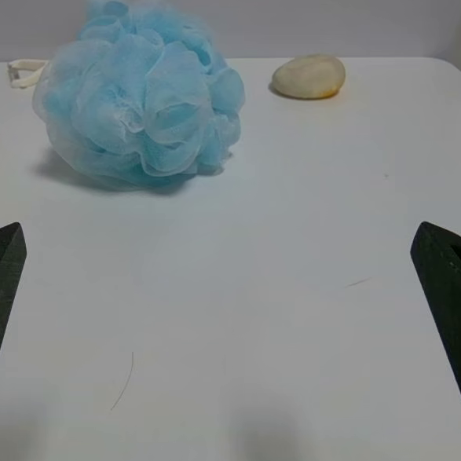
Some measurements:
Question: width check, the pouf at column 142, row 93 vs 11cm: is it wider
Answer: Yes.

